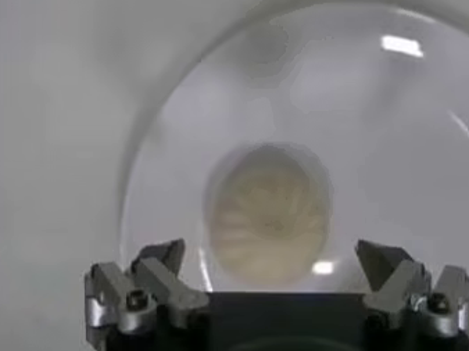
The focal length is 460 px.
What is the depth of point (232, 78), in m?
0.307
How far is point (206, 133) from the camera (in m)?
0.309
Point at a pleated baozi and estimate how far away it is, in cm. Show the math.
Location: (267, 211)
Edges: (208, 226), (326, 226)
Span in the image = 326 - 208 = 118 px
Actual span ≈ 8.4 cm
Depth = focal length * actual span / span in the image = 460 * 8.4 / 118 = 32.7 cm
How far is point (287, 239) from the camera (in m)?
0.322
